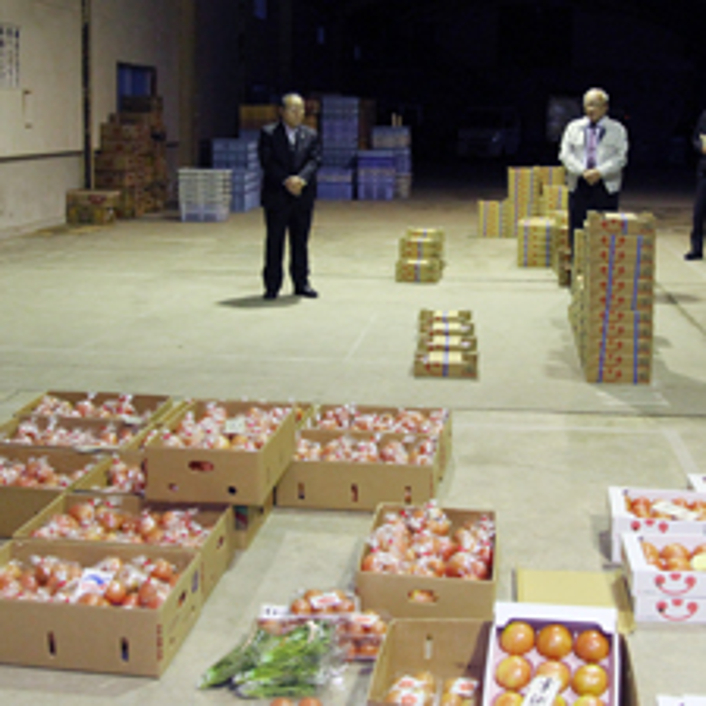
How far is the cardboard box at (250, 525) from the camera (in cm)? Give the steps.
Endpoints: (243, 505), (243, 550)
Actual size ≈ 19.9 cm
Size in the image = 550 - 505 = 45 px
Focal length ≈ 1020 px
Depth = focal length * actual size / size in the image = 1020 * 19.9 / 45 = 451.1 cm
